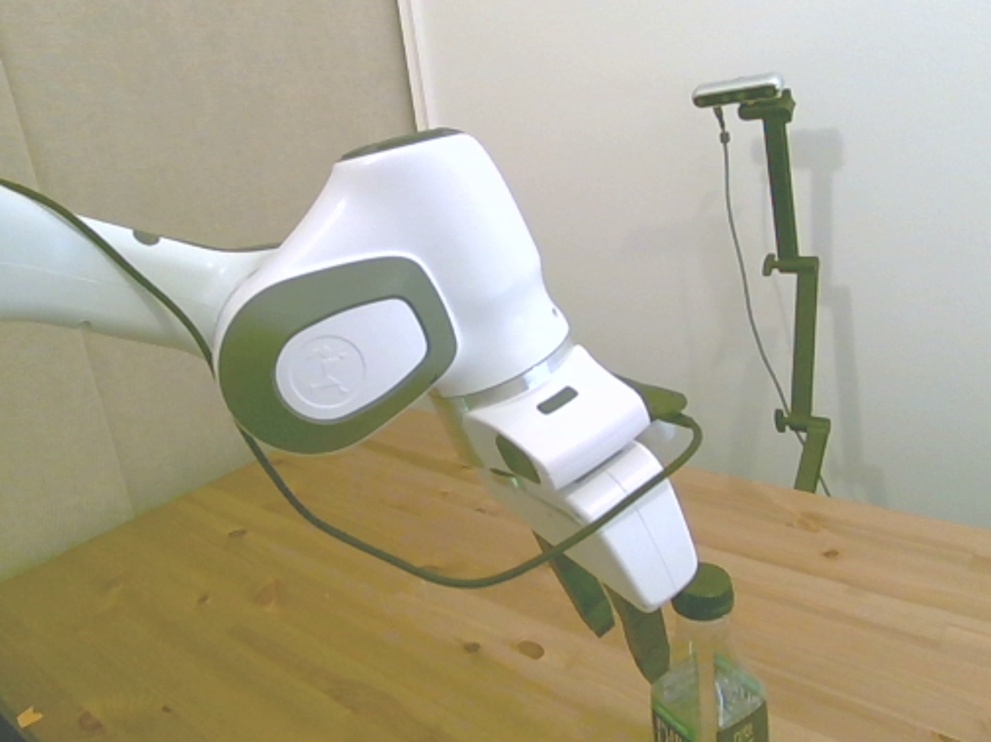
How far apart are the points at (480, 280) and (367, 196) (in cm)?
6.7
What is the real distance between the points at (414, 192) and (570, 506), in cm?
16.6
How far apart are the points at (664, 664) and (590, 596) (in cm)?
6.7
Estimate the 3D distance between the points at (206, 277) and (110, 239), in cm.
5.3
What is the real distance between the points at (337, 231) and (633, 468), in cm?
18.0
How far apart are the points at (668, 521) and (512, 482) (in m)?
0.126
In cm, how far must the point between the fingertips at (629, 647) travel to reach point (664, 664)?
3.7
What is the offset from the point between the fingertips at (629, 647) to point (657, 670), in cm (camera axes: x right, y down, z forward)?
1.0, -0.2, -3.6
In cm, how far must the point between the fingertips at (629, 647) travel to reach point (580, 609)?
3.8
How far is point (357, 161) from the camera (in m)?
0.365
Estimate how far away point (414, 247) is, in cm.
36.2
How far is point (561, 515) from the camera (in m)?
0.412
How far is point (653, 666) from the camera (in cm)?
44.8
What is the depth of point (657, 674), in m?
0.451
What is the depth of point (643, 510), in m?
0.360
